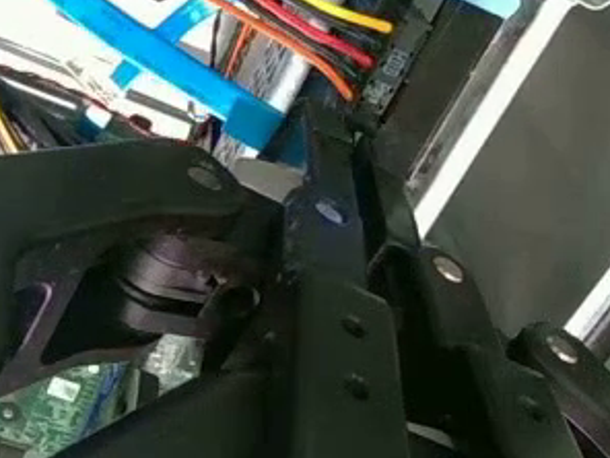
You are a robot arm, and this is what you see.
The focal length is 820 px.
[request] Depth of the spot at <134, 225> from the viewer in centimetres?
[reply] around 9.7 centimetres
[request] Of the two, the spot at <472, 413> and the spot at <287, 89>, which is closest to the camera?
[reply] the spot at <472, 413>
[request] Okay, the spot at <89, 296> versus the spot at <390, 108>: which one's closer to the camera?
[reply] the spot at <89, 296>
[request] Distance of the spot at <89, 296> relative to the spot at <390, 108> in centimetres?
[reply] around 8.2 centimetres
